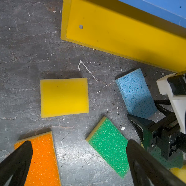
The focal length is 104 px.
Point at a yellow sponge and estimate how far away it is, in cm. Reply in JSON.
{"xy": [64, 97], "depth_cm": 21.3}
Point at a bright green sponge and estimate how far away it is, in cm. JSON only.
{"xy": [108, 145], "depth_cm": 23.5}
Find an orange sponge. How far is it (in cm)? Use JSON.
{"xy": [42, 159], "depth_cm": 20.4}
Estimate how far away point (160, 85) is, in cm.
18.9
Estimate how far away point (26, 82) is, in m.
0.228
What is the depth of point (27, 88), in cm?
22.7
